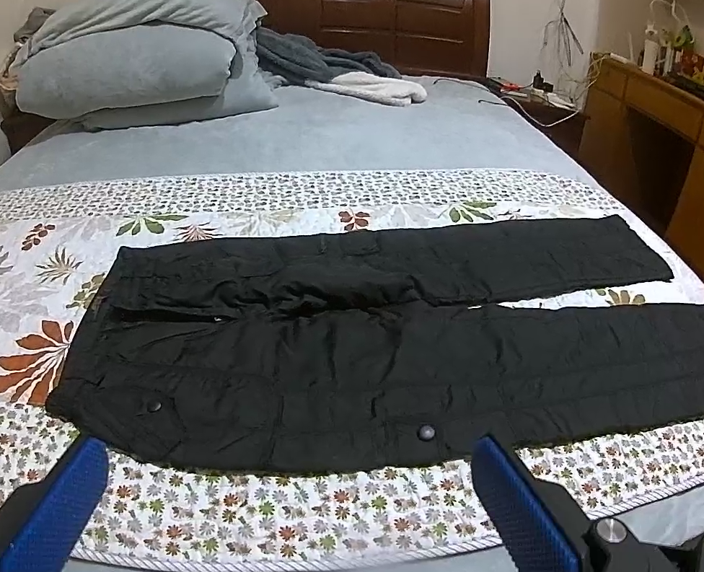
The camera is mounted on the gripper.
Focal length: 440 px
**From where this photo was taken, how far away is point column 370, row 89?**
~1426 millimeters.

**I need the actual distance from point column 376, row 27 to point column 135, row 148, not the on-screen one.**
~1337 millimeters.

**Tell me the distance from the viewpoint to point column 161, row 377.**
~433 millimeters.

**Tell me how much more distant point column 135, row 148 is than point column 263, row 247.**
~358 millimeters.

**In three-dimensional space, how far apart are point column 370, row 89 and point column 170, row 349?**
~1251 millimeters.

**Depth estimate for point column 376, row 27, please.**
~1811 millimeters.

